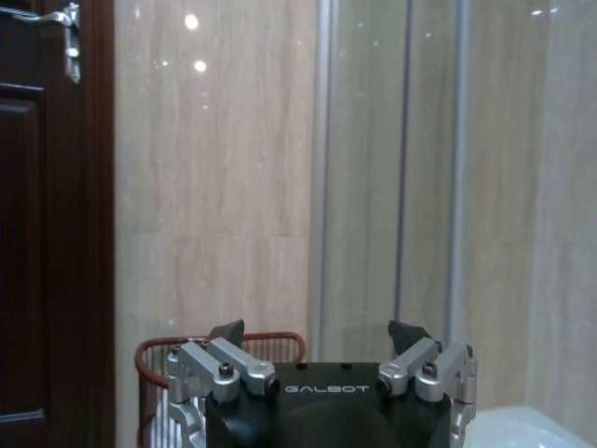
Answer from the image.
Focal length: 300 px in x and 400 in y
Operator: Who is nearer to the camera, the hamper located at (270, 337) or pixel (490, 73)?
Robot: hamper located at (270, 337)
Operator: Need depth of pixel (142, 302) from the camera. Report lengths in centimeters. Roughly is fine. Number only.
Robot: 73
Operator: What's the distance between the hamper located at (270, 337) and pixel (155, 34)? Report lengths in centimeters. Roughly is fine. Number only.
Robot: 63
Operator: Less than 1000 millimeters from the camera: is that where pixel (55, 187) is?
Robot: Yep
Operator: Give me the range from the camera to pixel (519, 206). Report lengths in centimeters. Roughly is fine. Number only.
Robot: 102
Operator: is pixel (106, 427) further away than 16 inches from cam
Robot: Yep
